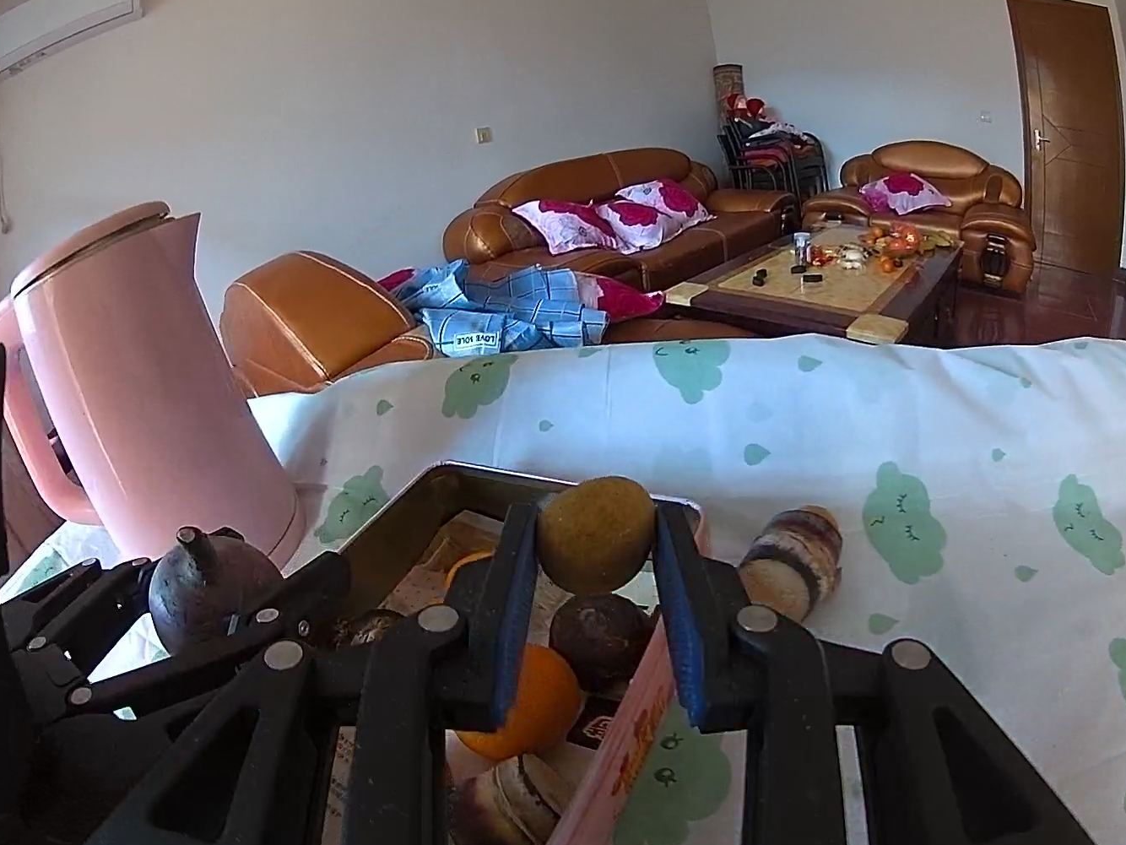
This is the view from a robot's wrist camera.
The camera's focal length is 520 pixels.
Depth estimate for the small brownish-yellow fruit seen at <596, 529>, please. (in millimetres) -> 109 mm
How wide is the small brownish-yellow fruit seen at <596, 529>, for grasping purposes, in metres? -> 0.026 m
